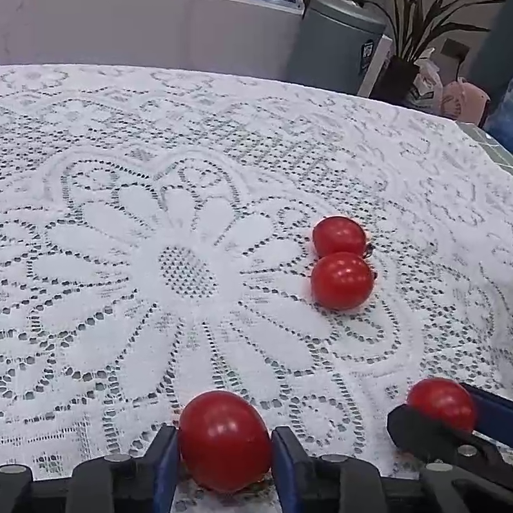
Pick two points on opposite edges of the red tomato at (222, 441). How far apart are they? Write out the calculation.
Actual size ≈ 3.5 cm
Opposite edges: (199, 394), (246, 488)
Size in the image = √((246 - 199)² + (488 - 394)²) = 105 px
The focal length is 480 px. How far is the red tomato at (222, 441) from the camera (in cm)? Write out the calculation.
Distance from the camera = focal length · actual size / size in the image = 480 · 3.5 / 105 = 16.0 cm
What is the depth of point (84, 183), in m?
0.270
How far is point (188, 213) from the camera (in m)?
0.273
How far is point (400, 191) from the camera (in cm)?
36.7
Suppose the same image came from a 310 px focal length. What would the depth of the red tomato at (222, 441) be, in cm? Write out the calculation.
Distance from the camera = focal length · actual size / size in the image = 310 · 3.5 / 105 = 10.3 cm
